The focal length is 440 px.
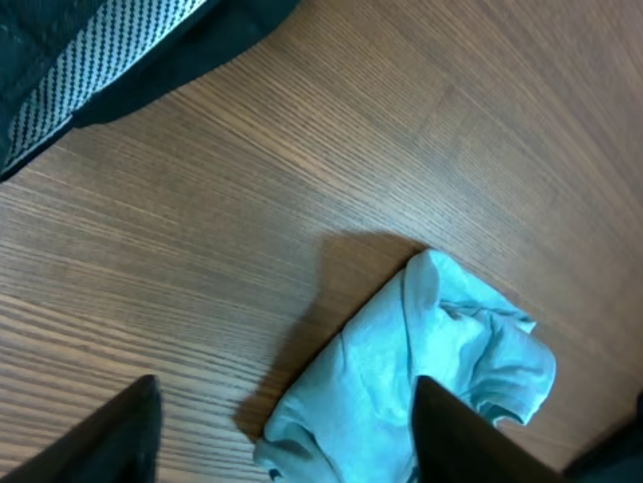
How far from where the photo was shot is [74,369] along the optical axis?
227 millimetres

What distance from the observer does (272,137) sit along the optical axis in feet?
0.79

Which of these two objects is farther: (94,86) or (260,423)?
(260,423)

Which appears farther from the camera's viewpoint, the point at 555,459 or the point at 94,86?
the point at 555,459

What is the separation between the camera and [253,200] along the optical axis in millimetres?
246

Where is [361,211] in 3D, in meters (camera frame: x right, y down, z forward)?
(0.025, -0.020, 0.287)

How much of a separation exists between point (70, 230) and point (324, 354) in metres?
0.18

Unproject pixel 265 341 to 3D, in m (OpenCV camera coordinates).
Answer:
(-0.037, 0.066, 0.285)

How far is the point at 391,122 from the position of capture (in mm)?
275

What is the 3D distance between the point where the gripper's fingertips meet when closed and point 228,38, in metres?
0.10

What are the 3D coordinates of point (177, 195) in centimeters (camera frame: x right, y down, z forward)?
(-7.6, -2.4, 22.4)

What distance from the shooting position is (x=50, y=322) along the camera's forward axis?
8.37 inches

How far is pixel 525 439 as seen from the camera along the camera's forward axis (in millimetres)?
523

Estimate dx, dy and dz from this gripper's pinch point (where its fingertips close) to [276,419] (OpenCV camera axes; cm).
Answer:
(-2.3, 8.7, 20.0)

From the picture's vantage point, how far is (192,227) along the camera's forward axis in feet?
0.77

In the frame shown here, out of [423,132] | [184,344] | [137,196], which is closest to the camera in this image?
[137,196]

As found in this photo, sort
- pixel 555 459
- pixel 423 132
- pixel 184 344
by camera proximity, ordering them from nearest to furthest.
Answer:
1. pixel 184 344
2. pixel 423 132
3. pixel 555 459

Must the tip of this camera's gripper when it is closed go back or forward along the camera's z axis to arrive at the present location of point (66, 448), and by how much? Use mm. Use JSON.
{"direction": "back", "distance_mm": 34}

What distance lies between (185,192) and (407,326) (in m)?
0.18

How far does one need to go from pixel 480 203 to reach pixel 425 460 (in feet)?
0.93

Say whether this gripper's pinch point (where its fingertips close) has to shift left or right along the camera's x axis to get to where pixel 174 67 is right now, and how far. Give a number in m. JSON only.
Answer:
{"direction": "left", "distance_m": 0.034}

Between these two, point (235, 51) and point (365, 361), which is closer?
point (235, 51)

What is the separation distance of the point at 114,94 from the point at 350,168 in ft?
0.57

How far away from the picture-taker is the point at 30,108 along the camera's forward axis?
0.345 feet

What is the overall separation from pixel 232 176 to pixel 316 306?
11.0cm

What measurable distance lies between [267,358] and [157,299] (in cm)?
8.9

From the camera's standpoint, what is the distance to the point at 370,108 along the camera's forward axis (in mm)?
264
